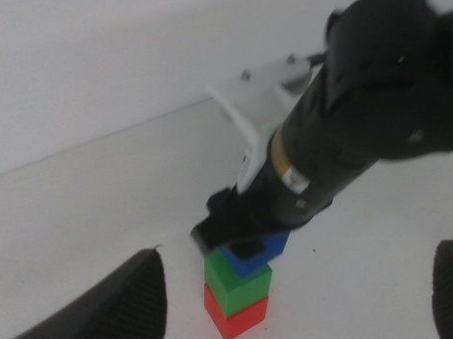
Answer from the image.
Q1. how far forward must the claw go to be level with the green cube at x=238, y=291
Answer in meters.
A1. I'd say 0.240 meters.

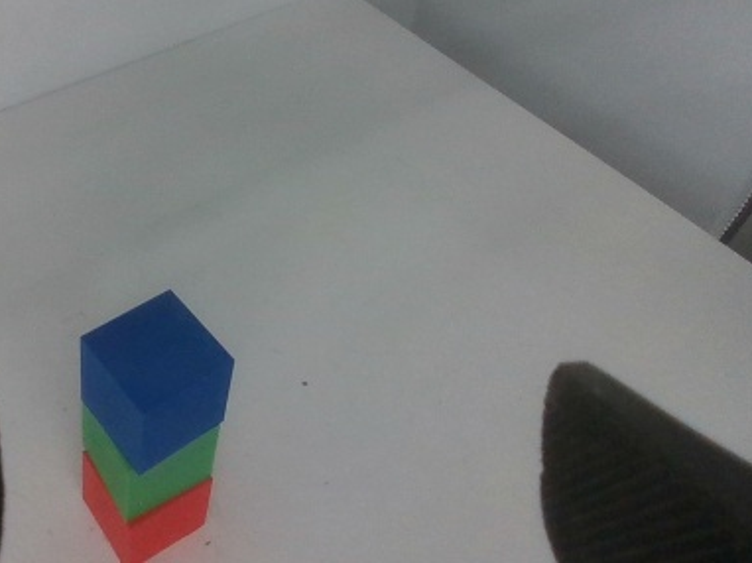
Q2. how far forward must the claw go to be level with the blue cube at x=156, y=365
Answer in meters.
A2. I'd say 0.238 meters.

